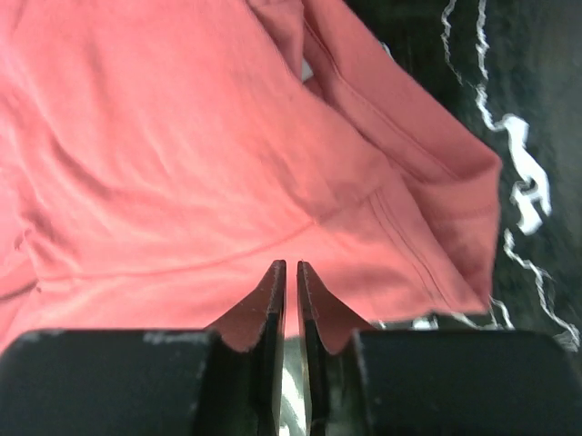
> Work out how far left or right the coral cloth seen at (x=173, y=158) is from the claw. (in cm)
Left 6 cm.
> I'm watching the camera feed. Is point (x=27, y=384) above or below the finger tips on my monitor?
Below.
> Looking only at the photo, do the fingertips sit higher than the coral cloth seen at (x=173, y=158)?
No.
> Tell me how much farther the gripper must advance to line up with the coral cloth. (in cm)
Approximately 6 cm.
